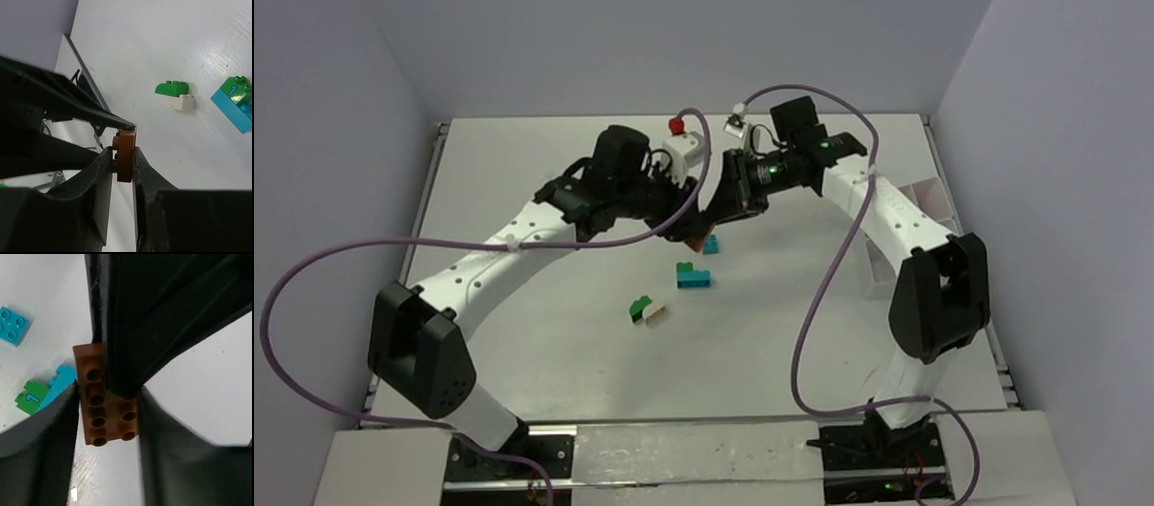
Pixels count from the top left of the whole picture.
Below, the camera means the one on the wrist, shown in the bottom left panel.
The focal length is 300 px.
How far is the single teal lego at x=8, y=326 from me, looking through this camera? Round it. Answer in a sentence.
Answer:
That's 0.31 m.
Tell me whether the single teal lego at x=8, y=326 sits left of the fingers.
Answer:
yes
